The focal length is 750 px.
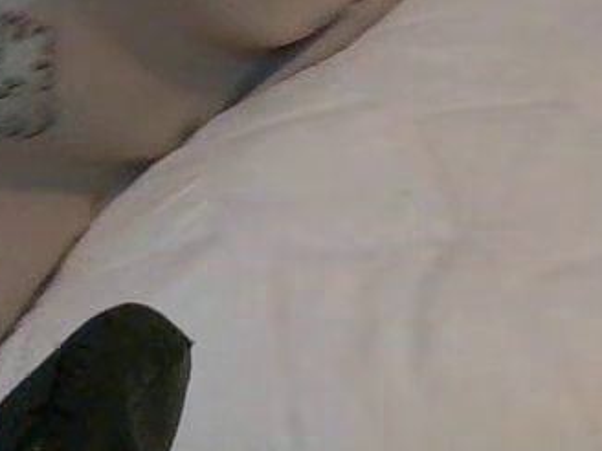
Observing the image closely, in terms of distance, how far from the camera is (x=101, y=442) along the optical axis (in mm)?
75

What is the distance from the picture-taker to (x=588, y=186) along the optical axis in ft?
1.180

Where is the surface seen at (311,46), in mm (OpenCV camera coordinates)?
(7, -109, 468)

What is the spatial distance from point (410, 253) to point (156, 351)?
0.243 metres

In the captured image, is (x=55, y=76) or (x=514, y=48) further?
(x=514, y=48)

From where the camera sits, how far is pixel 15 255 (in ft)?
1.074

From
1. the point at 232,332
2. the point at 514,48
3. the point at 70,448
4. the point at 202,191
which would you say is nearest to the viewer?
the point at 70,448

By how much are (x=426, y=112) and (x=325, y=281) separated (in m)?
0.138

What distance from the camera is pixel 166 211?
0.361m

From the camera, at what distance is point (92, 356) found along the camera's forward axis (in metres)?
0.084

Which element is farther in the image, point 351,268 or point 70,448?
point 351,268

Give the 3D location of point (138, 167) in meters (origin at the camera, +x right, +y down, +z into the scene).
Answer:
(-0.083, -0.029, 0.397)

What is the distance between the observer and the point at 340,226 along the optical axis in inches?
13.49

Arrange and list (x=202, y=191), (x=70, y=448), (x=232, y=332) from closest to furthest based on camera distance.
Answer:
(x=70, y=448) → (x=232, y=332) → (x=202, y=191)

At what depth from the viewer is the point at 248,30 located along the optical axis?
43.2 cm

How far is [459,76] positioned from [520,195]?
10.9cm

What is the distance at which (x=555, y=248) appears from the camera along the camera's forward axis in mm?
328

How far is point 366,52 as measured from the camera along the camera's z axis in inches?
18.11

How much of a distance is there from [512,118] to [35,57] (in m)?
0.237

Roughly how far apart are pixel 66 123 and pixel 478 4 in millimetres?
289

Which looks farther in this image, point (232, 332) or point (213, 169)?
point (213, 169)

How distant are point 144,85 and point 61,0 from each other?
0.062m

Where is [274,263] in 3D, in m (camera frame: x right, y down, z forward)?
(-0.011, 0.017, 0.327)
